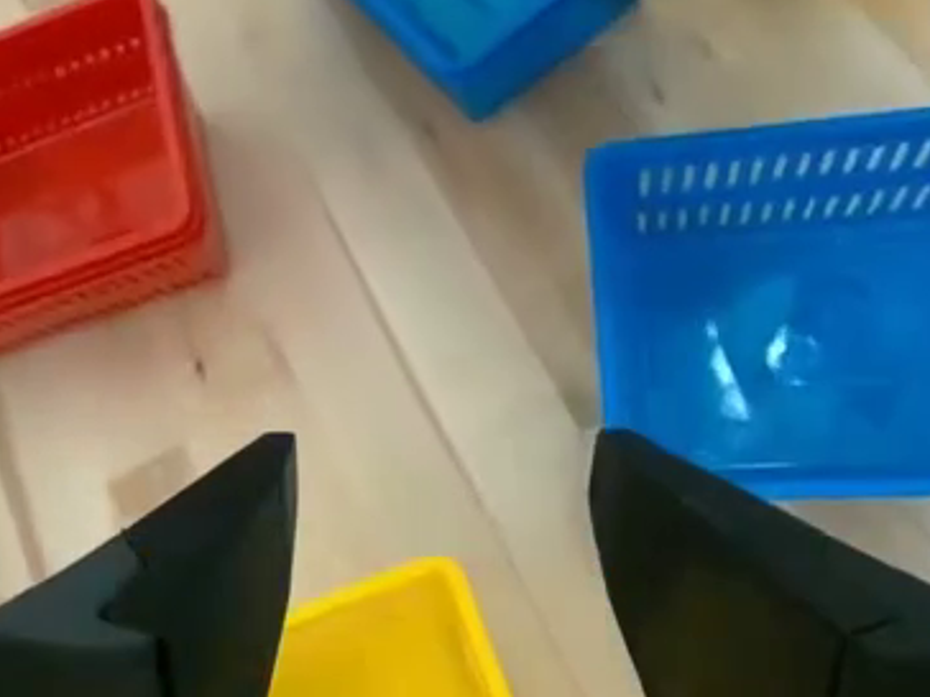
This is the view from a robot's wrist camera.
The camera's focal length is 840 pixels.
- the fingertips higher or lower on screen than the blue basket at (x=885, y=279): lower
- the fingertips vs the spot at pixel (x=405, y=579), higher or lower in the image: higher
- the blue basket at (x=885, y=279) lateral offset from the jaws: right: 17 cm
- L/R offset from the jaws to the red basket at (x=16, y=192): left: 17 cm
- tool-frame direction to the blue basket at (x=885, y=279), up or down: down
